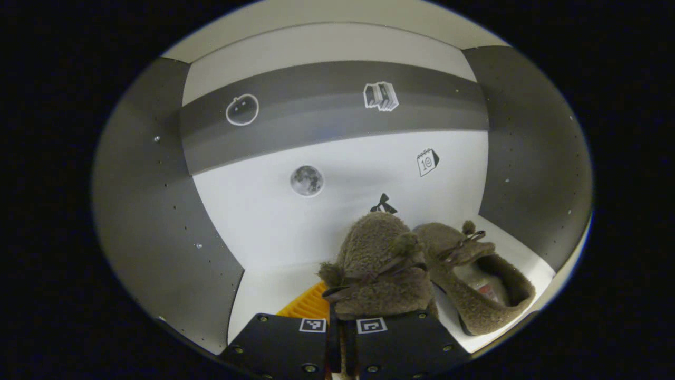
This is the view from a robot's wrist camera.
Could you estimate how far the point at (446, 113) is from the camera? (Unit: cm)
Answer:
It's roughly 17.8 cm from the lens.
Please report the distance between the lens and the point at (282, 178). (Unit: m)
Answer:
Roughly 0.185 m.
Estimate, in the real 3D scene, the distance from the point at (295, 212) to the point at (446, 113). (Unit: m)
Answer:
The distance is about 0.262 m.
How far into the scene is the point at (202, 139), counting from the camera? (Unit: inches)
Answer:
That's 5.7 in.
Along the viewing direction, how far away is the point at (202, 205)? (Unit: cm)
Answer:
17.9 cm.
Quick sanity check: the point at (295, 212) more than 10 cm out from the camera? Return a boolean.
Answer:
true
